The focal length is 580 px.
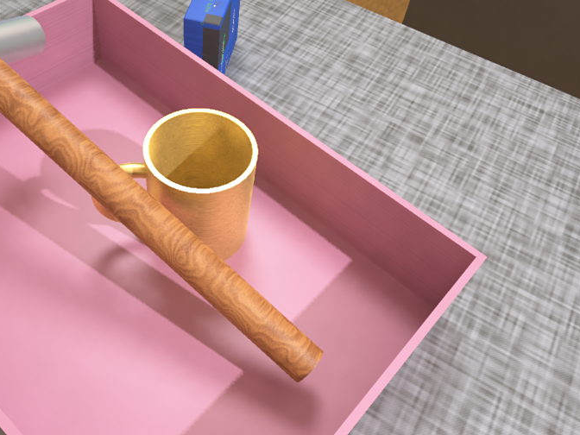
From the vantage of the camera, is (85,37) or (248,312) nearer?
(248,312)

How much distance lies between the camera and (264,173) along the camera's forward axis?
0.466 metres

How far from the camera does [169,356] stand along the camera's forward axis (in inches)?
14.68

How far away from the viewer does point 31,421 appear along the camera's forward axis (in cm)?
33.7

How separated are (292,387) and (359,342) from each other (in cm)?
5.8

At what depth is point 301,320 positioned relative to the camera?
1.320 feet

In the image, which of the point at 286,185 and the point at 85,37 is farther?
the point at 85,37

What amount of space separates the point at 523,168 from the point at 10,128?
1.454 ft

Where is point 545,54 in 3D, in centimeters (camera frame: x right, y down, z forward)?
(62.0, -39.7, 144.6)

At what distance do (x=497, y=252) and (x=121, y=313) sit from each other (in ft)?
0.956

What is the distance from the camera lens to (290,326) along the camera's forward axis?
0.348 m

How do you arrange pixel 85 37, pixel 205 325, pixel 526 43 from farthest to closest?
pixel 526 43, pixel 85 37, pixel 205 325

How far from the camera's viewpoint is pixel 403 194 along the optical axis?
19.21 inches

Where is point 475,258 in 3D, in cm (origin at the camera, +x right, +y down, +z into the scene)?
(11.5, 2.6, 36.7)

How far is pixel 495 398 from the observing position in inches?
15.48

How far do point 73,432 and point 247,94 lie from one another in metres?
0.254

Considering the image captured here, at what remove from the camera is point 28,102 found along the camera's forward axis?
1.107 ft
